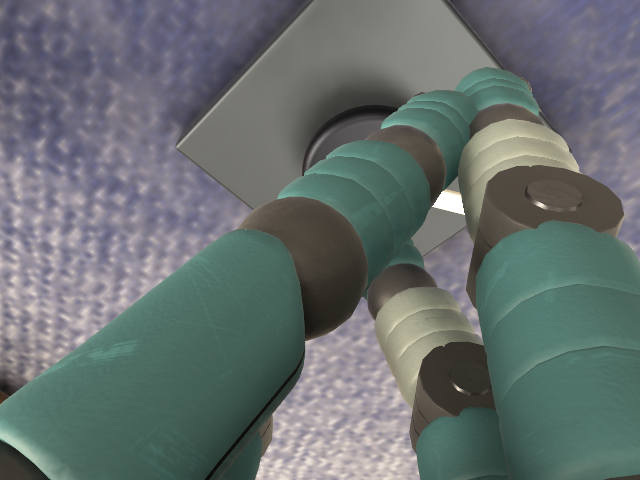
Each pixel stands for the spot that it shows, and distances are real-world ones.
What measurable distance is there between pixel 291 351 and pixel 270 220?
0.058 feet

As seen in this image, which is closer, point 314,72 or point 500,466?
point 500,466

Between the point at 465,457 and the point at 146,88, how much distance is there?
0.212 m

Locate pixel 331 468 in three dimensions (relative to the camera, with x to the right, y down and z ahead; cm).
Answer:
(0.8, 16.5, 41.4)

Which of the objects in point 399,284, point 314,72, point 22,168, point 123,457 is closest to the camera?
point 123,457

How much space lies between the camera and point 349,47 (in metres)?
0.216

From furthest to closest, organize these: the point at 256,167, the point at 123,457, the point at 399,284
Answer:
the point at 256,167 → the point at 399,284 → the point at 123,457

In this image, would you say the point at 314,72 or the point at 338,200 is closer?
the point at 338,200

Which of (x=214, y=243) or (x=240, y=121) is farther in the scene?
(x=240, y=121)

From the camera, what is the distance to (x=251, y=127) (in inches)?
9.36

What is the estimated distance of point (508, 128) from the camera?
0.306 ft

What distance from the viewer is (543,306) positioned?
0.061m

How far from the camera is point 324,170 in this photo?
0.275 ft

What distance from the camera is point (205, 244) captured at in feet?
0.974

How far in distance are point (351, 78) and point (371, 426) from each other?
0.247 m

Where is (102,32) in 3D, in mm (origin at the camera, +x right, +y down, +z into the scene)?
(-89, -85, 234)

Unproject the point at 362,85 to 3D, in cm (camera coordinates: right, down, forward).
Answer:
(1.7, -6.1, 22.5)

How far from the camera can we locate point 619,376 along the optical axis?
0.167 ft

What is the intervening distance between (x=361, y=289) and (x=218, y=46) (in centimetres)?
18.8

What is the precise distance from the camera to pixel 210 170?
0.823 feet

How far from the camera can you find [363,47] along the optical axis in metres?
0.216

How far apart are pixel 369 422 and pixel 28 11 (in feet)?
0.986

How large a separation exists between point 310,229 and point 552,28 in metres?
0.199
